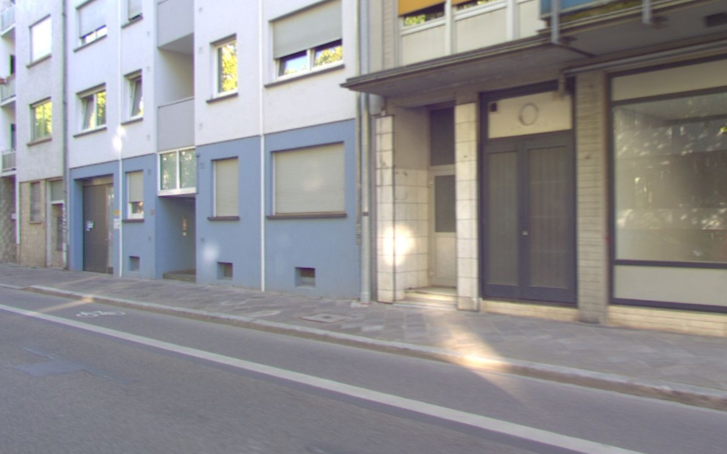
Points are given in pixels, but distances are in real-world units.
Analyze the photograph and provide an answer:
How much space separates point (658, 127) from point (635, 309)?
296cm

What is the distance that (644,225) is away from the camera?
9.21 m

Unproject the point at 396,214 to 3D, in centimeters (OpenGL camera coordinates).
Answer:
(59, 20, -1147)

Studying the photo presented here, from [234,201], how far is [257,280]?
2.02 m

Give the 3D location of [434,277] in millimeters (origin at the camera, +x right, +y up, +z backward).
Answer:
(1325, -917, -12041)

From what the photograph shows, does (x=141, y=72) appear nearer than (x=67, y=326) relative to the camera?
No

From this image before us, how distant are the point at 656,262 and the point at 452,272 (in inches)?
144

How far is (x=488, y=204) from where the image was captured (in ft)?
33.1

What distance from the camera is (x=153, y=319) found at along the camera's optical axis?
1249 cm

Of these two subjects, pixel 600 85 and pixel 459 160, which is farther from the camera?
pixel 459 160

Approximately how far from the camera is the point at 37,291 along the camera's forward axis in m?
18.1

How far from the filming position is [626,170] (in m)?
8.83

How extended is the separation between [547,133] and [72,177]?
718 inches

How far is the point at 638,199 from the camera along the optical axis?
9.08 m

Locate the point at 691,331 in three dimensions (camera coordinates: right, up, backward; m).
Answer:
(4.06, -1.27, -7.80)

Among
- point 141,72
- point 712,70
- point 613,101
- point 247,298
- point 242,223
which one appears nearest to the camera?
point 712,70

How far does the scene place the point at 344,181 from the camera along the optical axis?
12708 millimetres

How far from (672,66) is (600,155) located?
142 cm

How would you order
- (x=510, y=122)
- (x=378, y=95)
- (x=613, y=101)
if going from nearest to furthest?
(x=613, y=101) < (x=510, y=122) < (x=378, y=95)

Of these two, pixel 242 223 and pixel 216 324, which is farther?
pixel 242 223

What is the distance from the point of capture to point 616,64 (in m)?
8.40

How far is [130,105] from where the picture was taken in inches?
786

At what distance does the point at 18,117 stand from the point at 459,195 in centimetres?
2157
